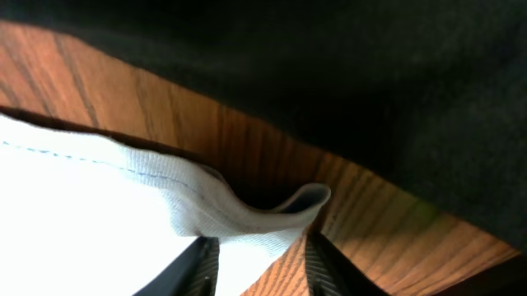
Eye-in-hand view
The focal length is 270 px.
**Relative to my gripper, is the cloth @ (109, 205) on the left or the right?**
From what I can see, left.

